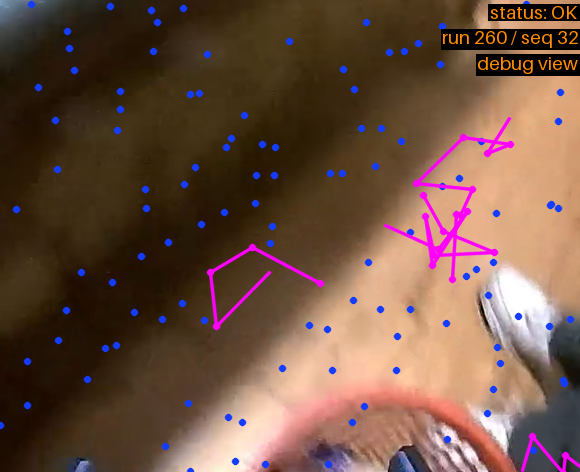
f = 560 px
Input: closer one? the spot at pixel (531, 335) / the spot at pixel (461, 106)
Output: The spot at pixel (531, 335).
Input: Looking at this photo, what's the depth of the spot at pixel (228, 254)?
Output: Roughly 68.0 centimeters.
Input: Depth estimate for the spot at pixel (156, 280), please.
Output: Roughly 63.8 centimeters.
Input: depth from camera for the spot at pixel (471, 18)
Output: Roughly 95.8 centimeters.
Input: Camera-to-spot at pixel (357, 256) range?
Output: Roughly 72.9 centimeters.
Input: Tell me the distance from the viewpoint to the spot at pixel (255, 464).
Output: Roughly 36.4 centimeters.
